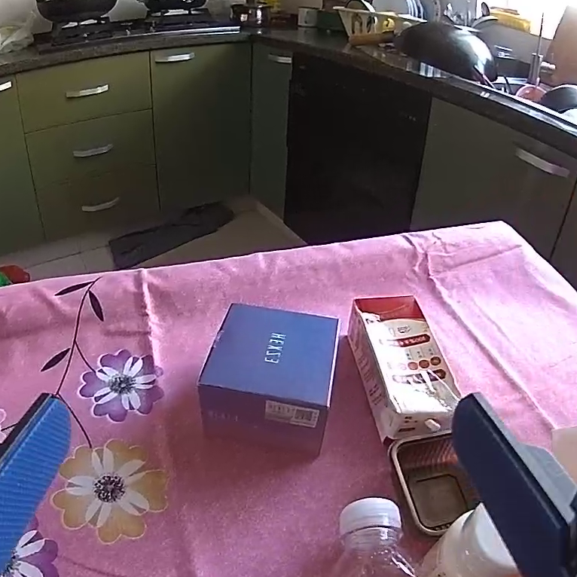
camera-to-blue box distance	0.27 metres
breadth of the blue box	0.08 metres
Euclidean distance the white-and-red carton at (x=408, y=380) to the blue box at (x=270, y=363)	0.09 metres
the white-and-red carton camera depth	0.29 metres
